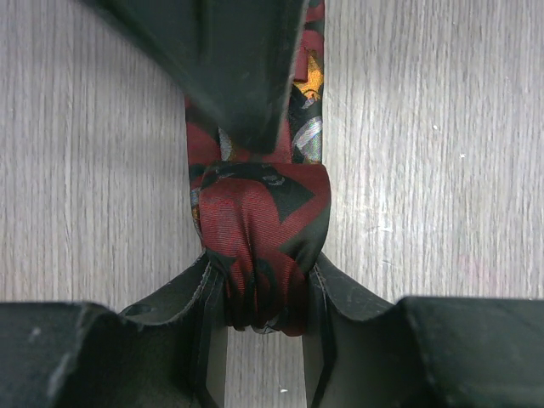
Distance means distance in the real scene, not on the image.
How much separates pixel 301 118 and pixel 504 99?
3.81 inches

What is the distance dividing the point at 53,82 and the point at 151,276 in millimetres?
105

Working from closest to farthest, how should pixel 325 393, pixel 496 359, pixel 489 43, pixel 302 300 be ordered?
pixel 496 359 → pixel 325 393 → pixel 302 300 → pixel 489 43

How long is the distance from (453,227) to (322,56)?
100 mm

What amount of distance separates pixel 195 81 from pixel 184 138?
7.1 cm

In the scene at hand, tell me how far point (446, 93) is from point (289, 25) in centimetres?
11.3

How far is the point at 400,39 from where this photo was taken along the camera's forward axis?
0.510 feet

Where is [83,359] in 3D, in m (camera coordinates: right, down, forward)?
(-0.019, 0.015, 0.033)

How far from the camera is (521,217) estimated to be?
6.11 inches

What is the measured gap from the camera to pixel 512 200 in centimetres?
15.5

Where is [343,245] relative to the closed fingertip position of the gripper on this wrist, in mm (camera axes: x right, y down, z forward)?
(37, 0, 8)

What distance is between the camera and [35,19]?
159 mm

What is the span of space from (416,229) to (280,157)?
7.2cm

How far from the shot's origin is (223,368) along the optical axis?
10.9 cm

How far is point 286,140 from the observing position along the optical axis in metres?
0.148

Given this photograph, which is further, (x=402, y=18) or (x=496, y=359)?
(x=402, y=18)

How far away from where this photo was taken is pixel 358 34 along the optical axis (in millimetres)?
156

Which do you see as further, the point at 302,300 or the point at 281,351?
the point at 281,351

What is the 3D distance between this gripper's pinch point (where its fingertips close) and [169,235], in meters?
0.047

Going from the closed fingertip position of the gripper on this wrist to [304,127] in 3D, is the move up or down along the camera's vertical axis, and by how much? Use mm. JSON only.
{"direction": "up", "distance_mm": 53}

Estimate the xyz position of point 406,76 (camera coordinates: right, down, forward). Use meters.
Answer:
(0.063, -0.061, 0.156)

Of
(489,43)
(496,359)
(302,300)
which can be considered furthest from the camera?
(489,43)

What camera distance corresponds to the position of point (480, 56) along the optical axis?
0.155 m

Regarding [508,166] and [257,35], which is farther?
[508,166]

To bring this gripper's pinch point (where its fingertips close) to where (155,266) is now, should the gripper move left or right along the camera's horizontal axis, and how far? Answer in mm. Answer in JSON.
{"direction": "left", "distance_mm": 53}

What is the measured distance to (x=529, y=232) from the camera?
15.5cm

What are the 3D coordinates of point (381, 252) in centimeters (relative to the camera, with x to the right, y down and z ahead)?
(5.1, 2.2, 15.7)
